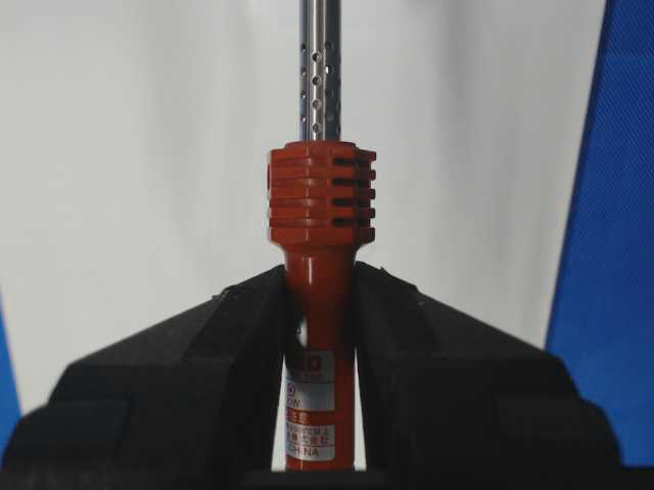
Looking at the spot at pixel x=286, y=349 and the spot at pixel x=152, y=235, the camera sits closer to the spot at pixel x=286, y=349.
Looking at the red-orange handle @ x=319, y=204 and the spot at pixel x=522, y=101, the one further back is the spot at pixel x=522, y=101.
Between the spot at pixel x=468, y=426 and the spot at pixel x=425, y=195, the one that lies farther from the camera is the spot at pixel x=425, y=195.
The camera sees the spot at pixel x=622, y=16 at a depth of 25.0 centimeters.
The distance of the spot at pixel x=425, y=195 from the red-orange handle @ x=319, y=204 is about 13.6 centimeters.
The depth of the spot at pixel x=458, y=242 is 28.0 centimeters.
